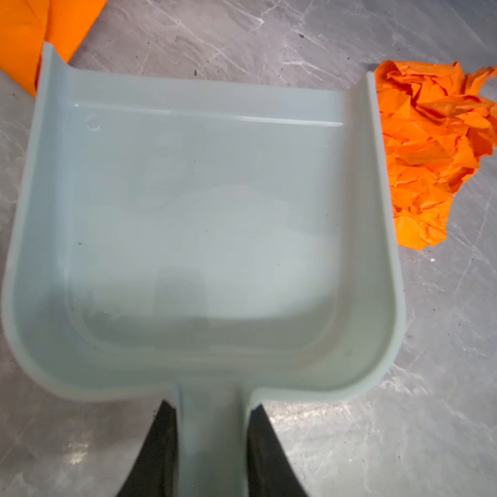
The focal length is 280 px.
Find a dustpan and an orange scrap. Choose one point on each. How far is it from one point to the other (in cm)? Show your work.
Dustpan: at (202, 280), depth: about 10.7 cm
Orange scrap: at (445, 126), depth: about 16.8 cm
Offset across the image: about 16.5 cm
Depth offset = 16.8 - 10.7 = 6.1 cm
Total distance = sqrt(offset across the image^2 + depth offset^2) = sqrt(16.5^2 + 6.1^2) = 17.6 cm
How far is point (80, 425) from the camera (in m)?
0.126
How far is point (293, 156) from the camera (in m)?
0.117
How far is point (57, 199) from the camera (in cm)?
10.4
